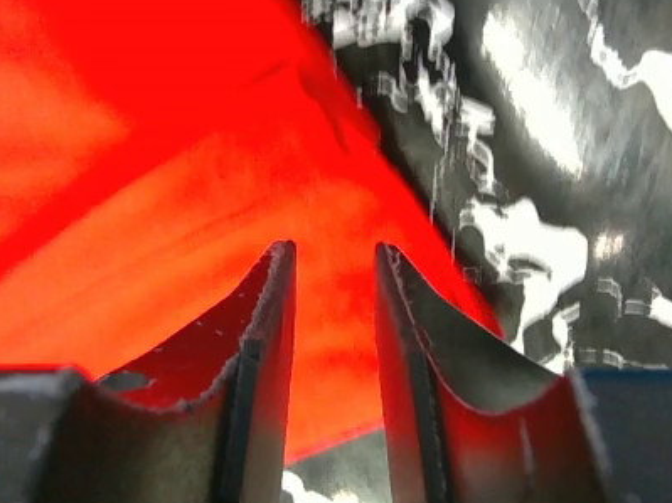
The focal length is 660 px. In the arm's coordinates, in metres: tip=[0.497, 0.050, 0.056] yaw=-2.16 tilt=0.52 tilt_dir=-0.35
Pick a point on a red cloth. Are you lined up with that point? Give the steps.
Red cloth: at (69, 106)
Where the gripper would land: (353, 187)
Gap right in the image: about -0.080 m
Gap up in the image: about 0.022 m
Image right, in the arm's axes = (cos(yaw), sin(yaw)) = (cos(-2.16), sin(-2.16)) = (-0.556, -0.831)
Image up, in the arm's axes = (-sin(yaw), cos(yaw)) = (0.831, -0.556)
Move = gap right * image right + gap up * image up = -0.080 * (-0.556, -0.831) + 0.022 * (0.831, -0.556) = (0.063, 0.054) m
New position = tip + move = (0.497, 0.050) + (0.063, 0.054) = (0.560, 0.104) m
Length of the move = sqrt(0.063^2 + 0.054^2) = 0.083 m
Lined up (within 0.02 m)? 0.083 >= 0.02, so no
